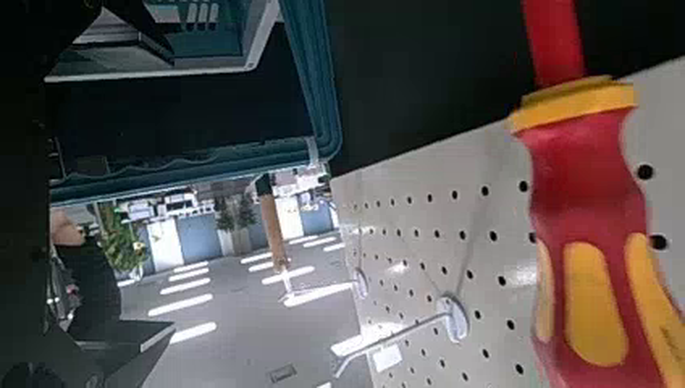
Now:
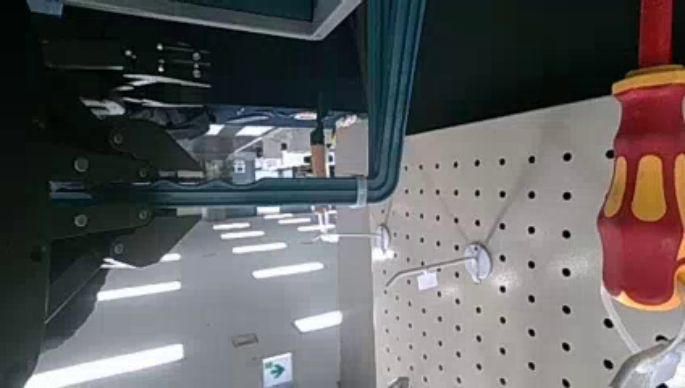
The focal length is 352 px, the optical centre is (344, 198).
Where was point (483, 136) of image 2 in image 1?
[430, 164]
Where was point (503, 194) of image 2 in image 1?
[463, 235]
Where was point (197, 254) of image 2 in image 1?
[228, 291]
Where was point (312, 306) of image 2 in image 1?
[346, 329]
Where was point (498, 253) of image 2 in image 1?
[472, 308]
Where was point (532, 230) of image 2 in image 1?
[502, 281]
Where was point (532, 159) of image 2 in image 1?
[485, 190]
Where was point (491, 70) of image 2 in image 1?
[428, 82]
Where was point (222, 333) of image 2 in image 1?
[259, 371]
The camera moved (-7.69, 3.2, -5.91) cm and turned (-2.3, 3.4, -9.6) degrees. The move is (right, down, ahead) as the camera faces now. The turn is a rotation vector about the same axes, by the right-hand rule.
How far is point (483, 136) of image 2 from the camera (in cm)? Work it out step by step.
Same point in image 1: (430, 164)
Lens distortion: small
Corrected for the turn = (430, 164) rotated by (2.3, -3.4, 9.6) degrees = (414, 163)
Parallax in x = 414 − 483 = -69 px
Pixels from centre = 414 − 344 = 70 px
Depth = (focal length × move right − pixels from centre × move ahead) / parallax = (352 × (-7.69) − 70 × (-5.91)) / (-69) = (-2706.88 − (-413.7)) / (-69) = -2293.18 / (-69) = 33.2 cm
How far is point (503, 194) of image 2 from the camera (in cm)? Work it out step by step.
Same point in image 1: (463, 235)
Lens distortion: small
Corrected for the turn = (463, 235) rotated by (2.3, -3.4, 9.6) degrees = (433, 237)
Parallax in x = 433 − 503 = -70 px
Pixels from centre = 433 − 344 = 89 px
Depth = (focal length × move right − pixels from centre × move ahead) / parallax = (352 × (-7.69) − 89 × (-5.91)) / (-70) = (-2706.88 − (-525.99)) / (-70) = -2180.89 / (-70) = 31.2 cm
